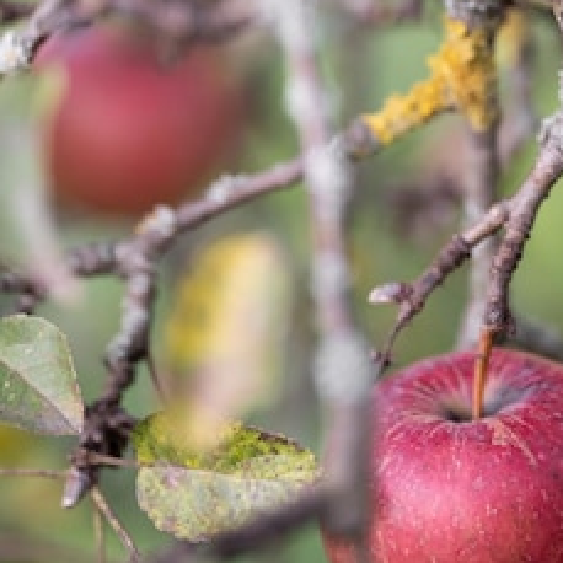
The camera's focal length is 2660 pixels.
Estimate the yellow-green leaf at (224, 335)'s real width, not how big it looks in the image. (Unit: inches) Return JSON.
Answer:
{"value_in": 1.4}
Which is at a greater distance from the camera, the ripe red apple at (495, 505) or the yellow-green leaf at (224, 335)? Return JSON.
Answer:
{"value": "yellow-green leaf"}
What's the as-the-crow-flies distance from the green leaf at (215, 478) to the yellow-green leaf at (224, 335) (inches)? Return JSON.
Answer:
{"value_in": 8.2}
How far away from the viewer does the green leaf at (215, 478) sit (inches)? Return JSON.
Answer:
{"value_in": 23.3}
